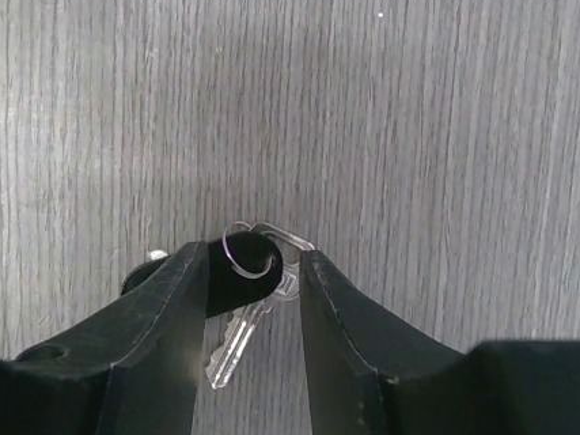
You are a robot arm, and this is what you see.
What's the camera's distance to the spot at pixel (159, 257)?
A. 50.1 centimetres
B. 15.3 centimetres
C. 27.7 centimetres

B. 15.3 centimetres

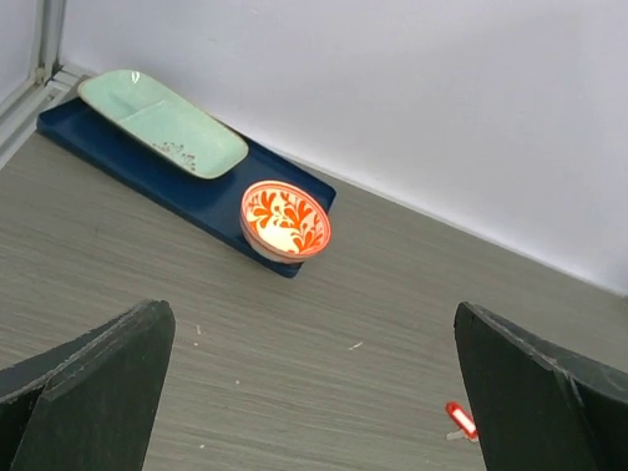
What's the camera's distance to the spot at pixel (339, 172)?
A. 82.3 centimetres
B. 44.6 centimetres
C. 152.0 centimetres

A. 82.3 centimetres

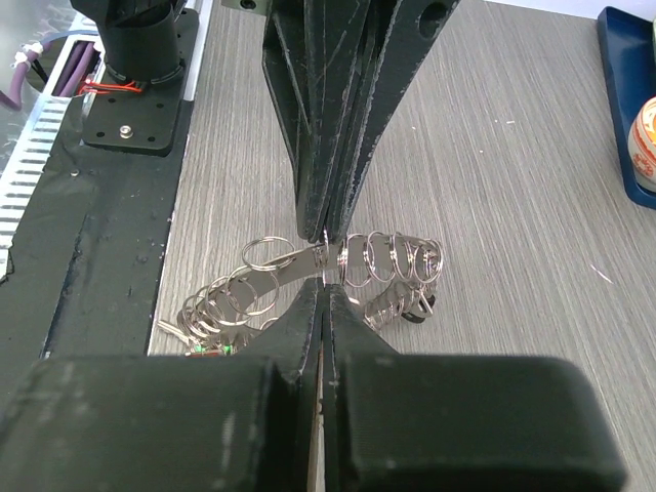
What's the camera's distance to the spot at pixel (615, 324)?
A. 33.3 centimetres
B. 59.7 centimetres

A. 33.3 centimetres

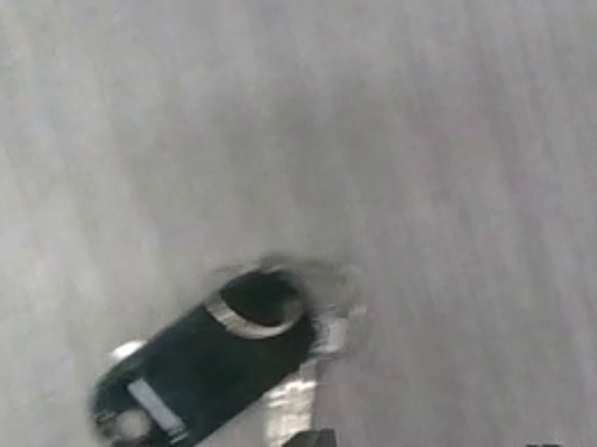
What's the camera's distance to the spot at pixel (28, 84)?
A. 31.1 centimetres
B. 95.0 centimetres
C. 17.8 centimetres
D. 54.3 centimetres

C. 17.8 centimetres

